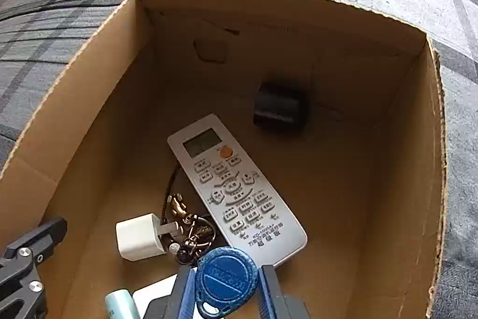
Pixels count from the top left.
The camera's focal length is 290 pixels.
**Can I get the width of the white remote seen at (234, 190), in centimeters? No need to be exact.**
My estimate is 5 centimeters.

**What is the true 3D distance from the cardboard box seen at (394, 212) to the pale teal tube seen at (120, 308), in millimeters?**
My estimate is 189 millimeters.

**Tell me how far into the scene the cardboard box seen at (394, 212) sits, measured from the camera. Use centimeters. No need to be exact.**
That's 15 centimeters.

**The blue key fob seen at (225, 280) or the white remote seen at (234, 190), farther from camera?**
It's the white remote.

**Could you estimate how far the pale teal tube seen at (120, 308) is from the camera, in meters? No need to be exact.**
Roughly 0.18 meters from the viewpoint.

